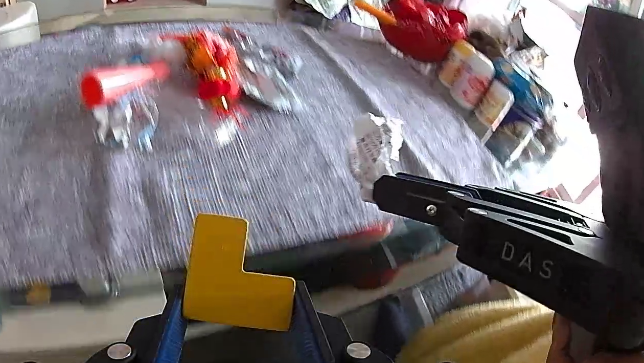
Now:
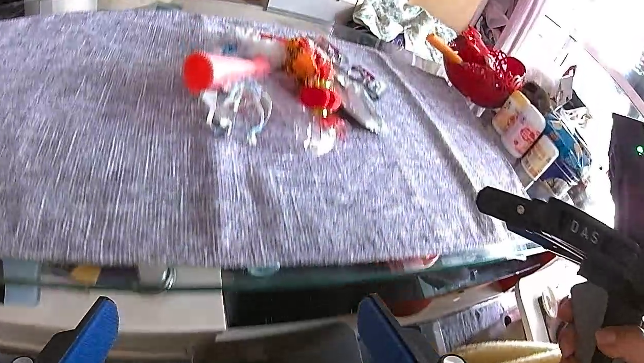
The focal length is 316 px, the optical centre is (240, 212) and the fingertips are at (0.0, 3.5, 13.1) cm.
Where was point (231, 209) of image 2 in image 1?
[124, 217]
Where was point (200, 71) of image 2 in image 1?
[92, 91]
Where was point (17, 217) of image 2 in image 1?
out of view
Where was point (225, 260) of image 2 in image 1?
[118, 268]
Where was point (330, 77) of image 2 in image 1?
[232, 66]
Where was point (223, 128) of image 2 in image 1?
[118, 140]
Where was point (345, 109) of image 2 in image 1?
[247, 95]
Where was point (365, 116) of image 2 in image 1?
[274, 97]
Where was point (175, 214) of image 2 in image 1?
[75, 231]
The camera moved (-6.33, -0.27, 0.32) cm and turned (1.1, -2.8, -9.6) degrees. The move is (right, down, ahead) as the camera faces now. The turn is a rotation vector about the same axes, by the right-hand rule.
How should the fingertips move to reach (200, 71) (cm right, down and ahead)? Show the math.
In image 1: (92, 91)
Lens distortion: too large to triangulate
Depth ~ 24.1 cm
Right of the camera ~ -3.3 cm
Down from the camera ~ -11.6 cm
From the fingertips = (right, down, depth) - fingertips = (-3.3, -11.6, 24.1) - (0.0, 3.5, 13.1) = (-3.3, -15.1, 11.0) cm
Would the fingertips close on that exact spot? no
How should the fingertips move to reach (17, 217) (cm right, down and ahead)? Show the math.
In image 1: out of view, so can't triangulate
Depth ~ 16.7 cm
Right of the camera ~ -14.4 cm
Down from the camera ~ 0.3 cm
From the fingertips = (right, down, depth) - fingertips = (-14.4, 0.3, 16.7) - (0.0, 3.5, 13.1) = (-14.4, -3.2, 3.6) cm
Would the fingertips close on that exact spot? no
